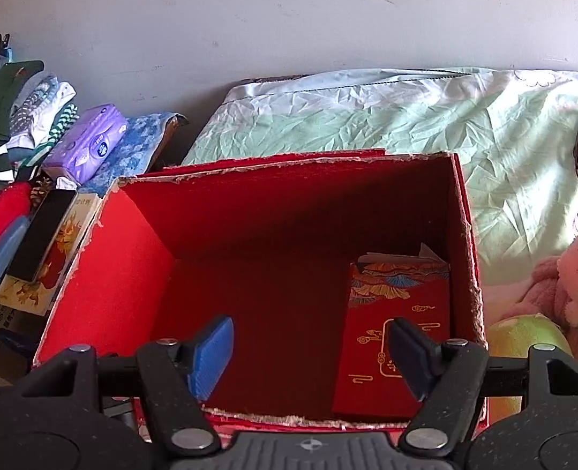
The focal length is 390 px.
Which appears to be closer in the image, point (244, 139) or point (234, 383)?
point (234, 383)

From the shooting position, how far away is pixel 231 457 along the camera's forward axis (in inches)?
2.11

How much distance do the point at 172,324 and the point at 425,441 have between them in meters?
0.36

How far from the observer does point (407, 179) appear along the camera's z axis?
28.9 centimetres

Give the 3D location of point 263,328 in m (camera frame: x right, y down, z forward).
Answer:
(-0.023, 0.085, 0.357)

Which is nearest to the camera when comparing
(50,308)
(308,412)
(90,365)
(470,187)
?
(90,365)

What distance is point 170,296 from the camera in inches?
16.07

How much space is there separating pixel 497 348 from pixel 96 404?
23.3 cm

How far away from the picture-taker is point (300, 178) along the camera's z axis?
30.7 centimetres

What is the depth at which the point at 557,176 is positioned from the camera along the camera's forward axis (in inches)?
14.84

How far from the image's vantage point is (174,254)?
16.81 inches

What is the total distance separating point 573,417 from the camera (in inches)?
2.05

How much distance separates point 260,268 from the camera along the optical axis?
15.72 inches

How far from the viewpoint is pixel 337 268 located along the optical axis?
374 mm

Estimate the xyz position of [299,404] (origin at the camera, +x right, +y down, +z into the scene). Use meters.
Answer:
(0.007, 0.139, 0.306)

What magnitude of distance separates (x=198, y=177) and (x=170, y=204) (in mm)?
54

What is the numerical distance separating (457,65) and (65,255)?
65.3cm

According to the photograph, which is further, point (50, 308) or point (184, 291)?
point (50, 308)

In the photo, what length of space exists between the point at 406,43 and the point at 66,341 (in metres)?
0.58

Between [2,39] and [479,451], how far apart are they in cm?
109.5

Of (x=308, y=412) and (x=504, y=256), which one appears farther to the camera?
(x=504, y=256)

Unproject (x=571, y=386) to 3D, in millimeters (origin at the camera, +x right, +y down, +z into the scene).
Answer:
(62, 34, 67)

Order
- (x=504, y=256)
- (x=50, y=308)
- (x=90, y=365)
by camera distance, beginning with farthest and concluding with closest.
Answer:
1. (x=50, y=308)
2. (x=504, y=256)
3. (x=90, y=365)
